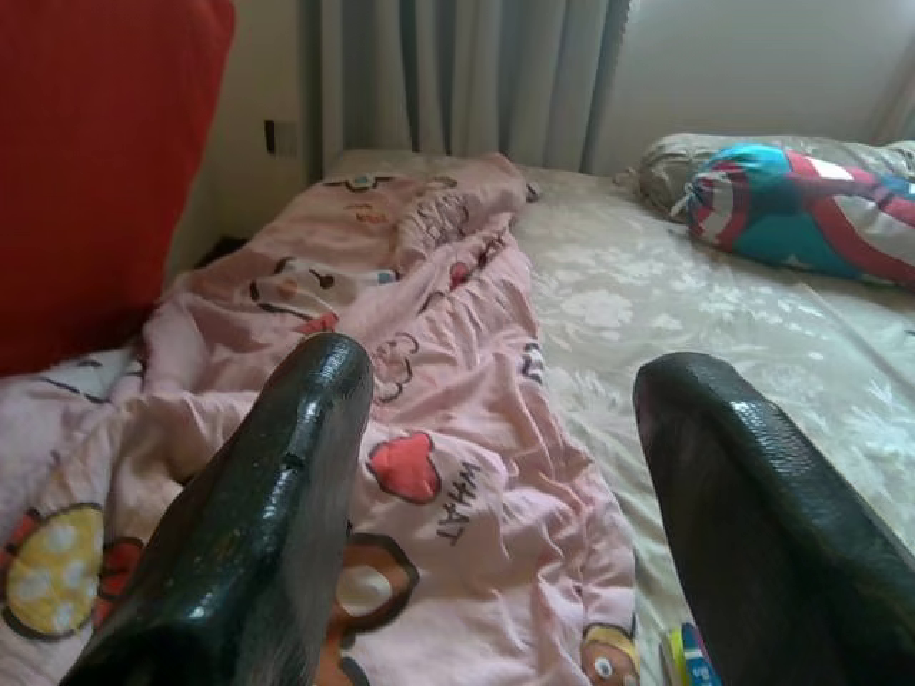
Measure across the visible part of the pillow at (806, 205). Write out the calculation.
Real size ~ 20.2 cm
Endpoints: (796, 266), (814, 159)
Size in pixels = sqrt((814 - 796)**2 + (266 - 159)**2) = 109 px
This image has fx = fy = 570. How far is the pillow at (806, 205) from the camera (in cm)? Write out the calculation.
Depth = focal length * real size / size in pixels = 570 * 20.2 / 109 = 105.6 cm
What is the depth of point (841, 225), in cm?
101.0
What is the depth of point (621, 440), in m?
0.637
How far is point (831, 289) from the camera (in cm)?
101.8
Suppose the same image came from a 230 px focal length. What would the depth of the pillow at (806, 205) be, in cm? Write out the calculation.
Depth = focal length * real size / size in pixels = 230 * 20.2 / 109 = 42.6 cm
